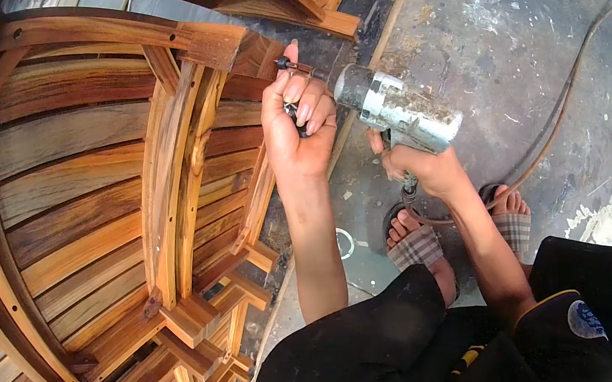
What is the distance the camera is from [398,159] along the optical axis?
0.807 feet

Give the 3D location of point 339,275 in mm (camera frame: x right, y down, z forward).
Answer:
(45, 115, 337)

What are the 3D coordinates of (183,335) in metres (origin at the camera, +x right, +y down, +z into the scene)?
(-0.235, 0.257, 0.382)

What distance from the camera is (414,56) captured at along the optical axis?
1.421ft

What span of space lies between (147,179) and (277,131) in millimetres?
198

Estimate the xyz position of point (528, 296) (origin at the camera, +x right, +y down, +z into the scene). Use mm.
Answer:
(313, 145, 241)

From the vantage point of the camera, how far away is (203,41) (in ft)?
0.70

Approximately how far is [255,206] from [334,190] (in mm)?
198

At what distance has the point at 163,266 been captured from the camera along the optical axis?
1.158 ft

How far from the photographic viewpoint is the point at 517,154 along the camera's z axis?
388 millimetres

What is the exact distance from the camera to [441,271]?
43.1cm

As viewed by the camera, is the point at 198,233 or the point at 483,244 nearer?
the point at 483,244

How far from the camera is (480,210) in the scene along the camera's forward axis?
0.26 meters

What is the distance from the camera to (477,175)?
0.44m

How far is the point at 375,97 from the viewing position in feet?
0.69

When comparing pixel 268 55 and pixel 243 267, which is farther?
pixel 243 267

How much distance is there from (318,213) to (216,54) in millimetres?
198

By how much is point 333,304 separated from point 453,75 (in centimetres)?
47.2

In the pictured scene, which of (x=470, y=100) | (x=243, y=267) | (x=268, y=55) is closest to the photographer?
(x=268, y=55)

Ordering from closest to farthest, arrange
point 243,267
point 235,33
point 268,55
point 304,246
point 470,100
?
point 235,33 → point 268,55 → point 304,246 → point 470,100 → point 243,267

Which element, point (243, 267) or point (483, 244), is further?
point (243, 267)

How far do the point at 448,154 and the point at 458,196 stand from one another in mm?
53

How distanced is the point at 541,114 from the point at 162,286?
2.607 ft
